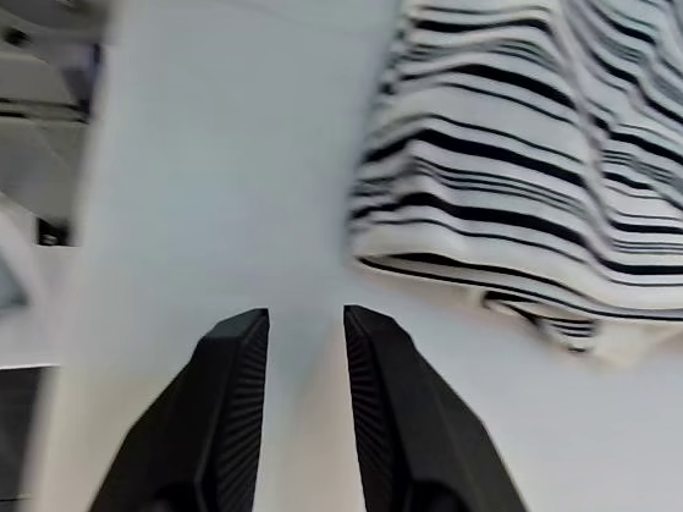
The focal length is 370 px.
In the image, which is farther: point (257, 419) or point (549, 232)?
point (549, 232)

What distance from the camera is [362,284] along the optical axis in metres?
0.118

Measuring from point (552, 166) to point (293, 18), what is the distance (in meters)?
0.098

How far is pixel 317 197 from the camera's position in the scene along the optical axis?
4.81 inches

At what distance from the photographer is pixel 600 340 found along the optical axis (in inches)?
5.26

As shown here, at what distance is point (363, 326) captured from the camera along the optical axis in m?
0.079

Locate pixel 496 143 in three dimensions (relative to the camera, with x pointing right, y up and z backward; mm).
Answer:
(47, 34, -117)

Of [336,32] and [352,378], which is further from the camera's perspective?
[336,32]

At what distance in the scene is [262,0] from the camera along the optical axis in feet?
0.424

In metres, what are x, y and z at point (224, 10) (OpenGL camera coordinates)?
(-0.039, 0.082, -0.126)

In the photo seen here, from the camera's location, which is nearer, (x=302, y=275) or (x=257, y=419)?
(x=257, y=419)

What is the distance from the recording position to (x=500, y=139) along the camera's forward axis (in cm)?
11.7

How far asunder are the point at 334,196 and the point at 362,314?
5.0 cm

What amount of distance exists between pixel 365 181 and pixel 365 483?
0.283 ft

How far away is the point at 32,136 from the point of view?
0.714ft

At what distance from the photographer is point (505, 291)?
117 mm

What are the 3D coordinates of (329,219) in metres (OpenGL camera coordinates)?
(-0.004, 0.012, -0.121)

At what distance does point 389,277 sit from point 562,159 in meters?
0.066

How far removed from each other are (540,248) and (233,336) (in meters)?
0.092

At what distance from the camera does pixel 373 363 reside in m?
0.068
